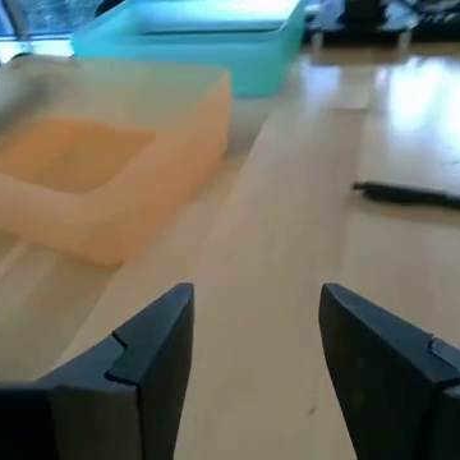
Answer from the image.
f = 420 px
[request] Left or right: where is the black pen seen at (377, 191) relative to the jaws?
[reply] right
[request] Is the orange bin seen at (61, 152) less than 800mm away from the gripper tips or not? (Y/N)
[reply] Y
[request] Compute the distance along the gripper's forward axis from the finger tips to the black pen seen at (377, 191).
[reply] 199mm
